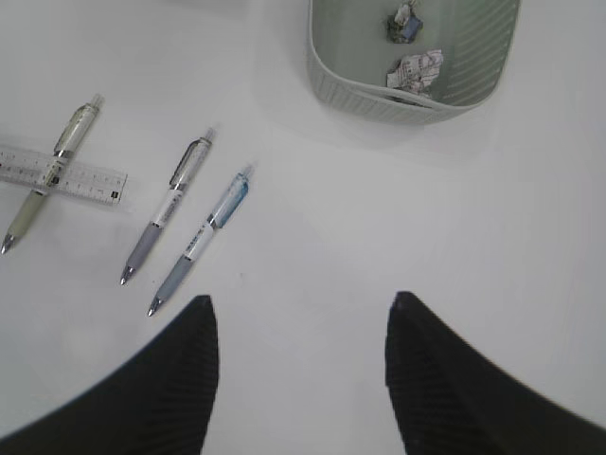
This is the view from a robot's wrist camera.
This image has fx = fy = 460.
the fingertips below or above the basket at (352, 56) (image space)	Below.
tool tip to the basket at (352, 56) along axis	355 millimetres.
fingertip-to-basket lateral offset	Right: 55 millimetres.
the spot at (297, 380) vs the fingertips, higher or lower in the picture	Lower.
